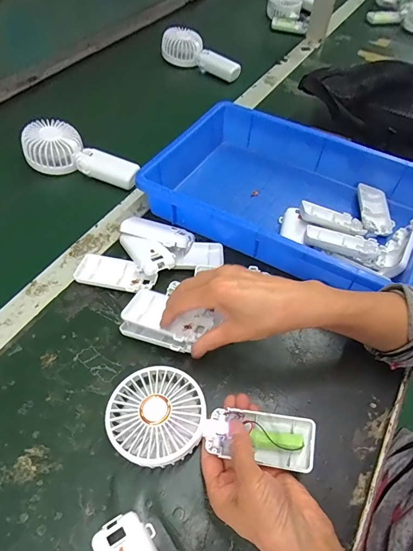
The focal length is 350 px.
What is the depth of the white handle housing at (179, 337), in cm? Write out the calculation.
Endpoints: (124, 308), (206, 333)
True span ≈ 9.1 cm
Apparent span = √((206 − 124)² + (333 − 308)²) = 86 px
Distance = focal length × true span / apparent span = 350 × 9.1 / 86 = 37.0 cm
